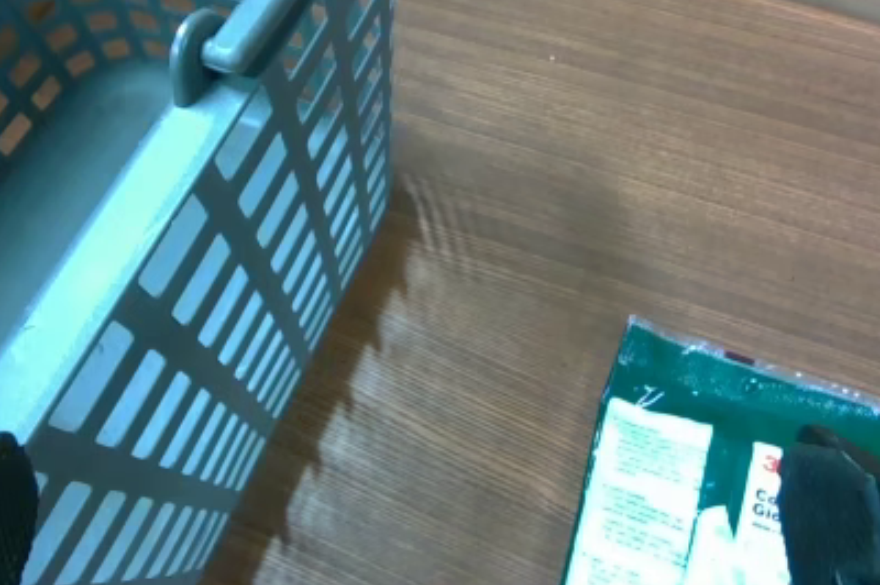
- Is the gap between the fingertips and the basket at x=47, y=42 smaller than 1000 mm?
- yep
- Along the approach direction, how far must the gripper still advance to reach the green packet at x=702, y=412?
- Something like 21.1 cm.
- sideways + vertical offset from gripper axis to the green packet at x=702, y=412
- Move 14.9 cm to the right and 17.4 cm down.
